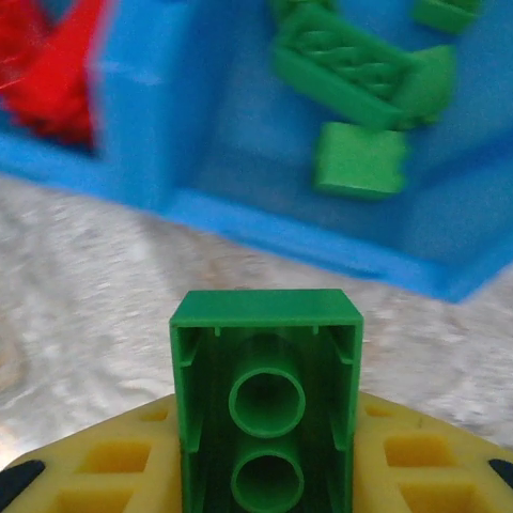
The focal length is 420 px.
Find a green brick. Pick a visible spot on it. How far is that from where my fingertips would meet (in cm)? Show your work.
Where the fingertips would meet: at (265, 415), depth ≈ 9.3 cm
Green brick: at (265, 360), depth ≈ 7.3 cm
Ahead = object depth - fingertip depth = 7.3 - 9.3 = -2.0 cm
Right of the fingertips ≈ 0.0 cm
Down from the fingertips ≈ -1.7 cm
Straight-line distance = √(ahead² + right² + down²) = √((-2.0)² + 0.0² + (-1.7)²) = 2.6 cm
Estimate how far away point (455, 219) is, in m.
0.19
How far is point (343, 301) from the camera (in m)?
0.08
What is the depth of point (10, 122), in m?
0.23
